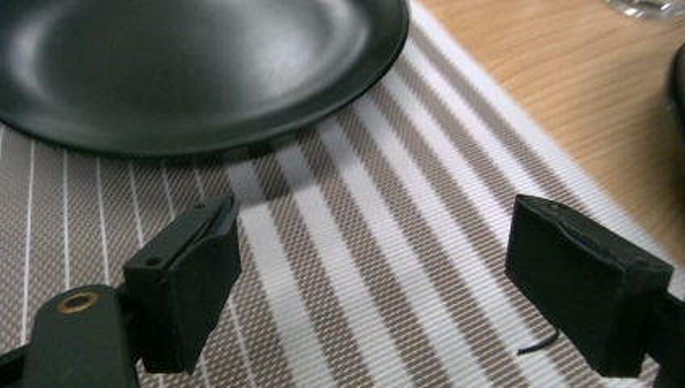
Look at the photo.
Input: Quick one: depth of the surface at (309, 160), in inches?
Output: Depth: 6 inches.
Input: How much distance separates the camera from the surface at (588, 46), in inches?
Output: 9 inches from the camera.
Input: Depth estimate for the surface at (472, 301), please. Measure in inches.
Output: Depth: 5 inches.
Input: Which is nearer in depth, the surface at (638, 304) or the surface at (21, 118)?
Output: Going with the surface at (638, 304).
